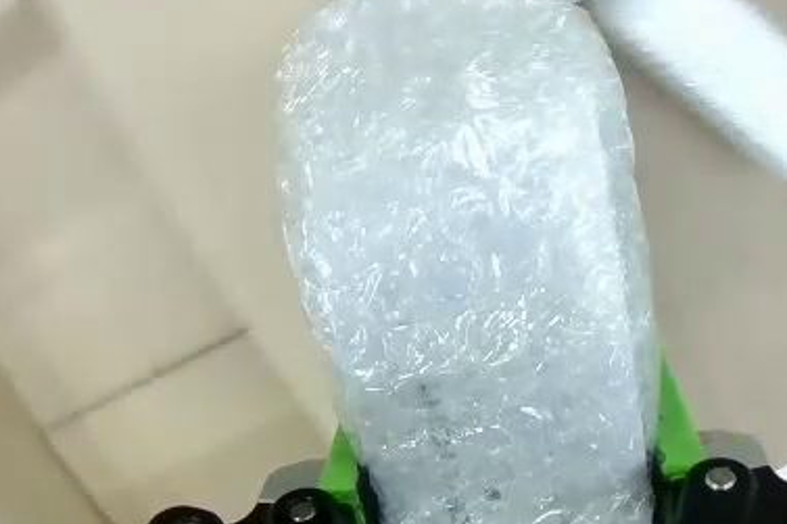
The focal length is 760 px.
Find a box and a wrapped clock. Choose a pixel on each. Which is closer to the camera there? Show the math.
Box: at (88, 241), depth ≈ 44.8 cm
Wrapped clock: at (466, 305), depth ≈ 10.8 cm
Comparison: 10.8 < 44.8
Closer: wrapped clock
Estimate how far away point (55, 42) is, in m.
0.406
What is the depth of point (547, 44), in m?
0.105
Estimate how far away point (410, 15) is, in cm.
10.7
